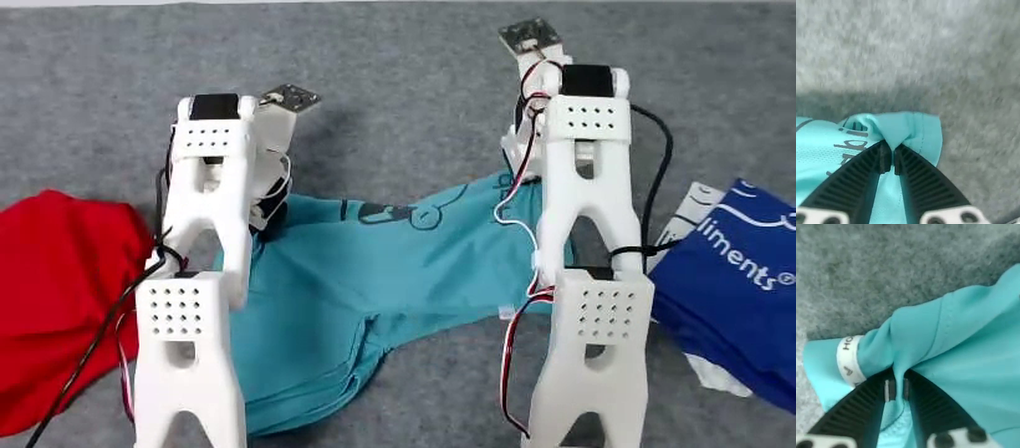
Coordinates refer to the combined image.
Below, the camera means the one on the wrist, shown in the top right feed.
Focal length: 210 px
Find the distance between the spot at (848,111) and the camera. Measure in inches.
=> Maybe 5.9 in.
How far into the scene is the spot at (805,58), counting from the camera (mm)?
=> About 139 mm.
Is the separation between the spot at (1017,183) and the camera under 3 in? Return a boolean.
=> False
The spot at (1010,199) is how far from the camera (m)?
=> Estimated at 0.178 m.
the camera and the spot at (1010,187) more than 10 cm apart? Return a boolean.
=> True
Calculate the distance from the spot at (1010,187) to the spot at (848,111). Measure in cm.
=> ~14.4 cm
